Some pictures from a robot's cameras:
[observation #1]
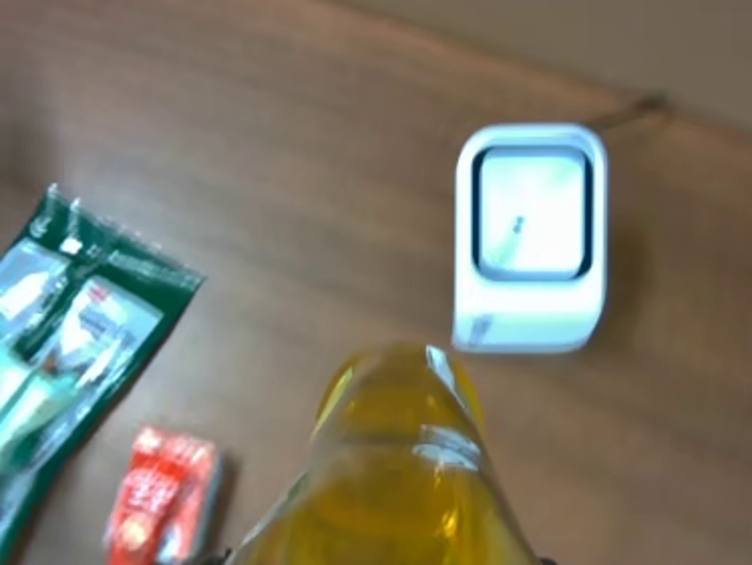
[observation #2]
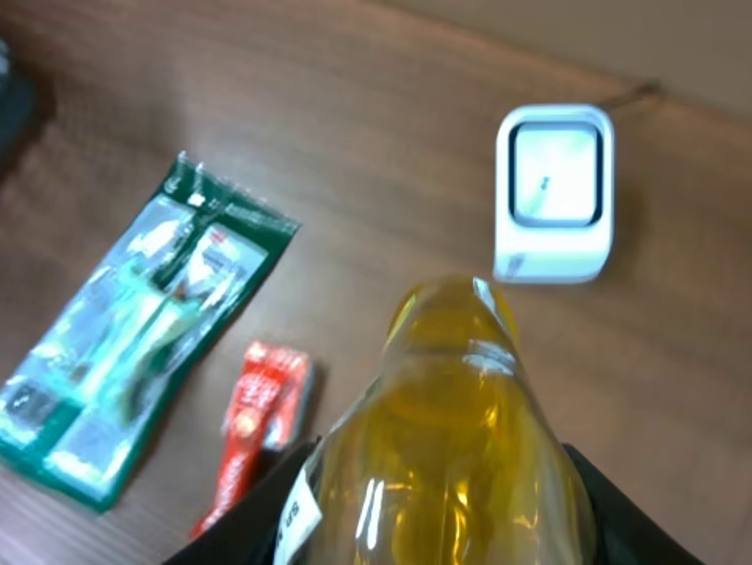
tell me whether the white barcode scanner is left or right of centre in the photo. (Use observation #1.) Right
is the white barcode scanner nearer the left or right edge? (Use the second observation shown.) Right
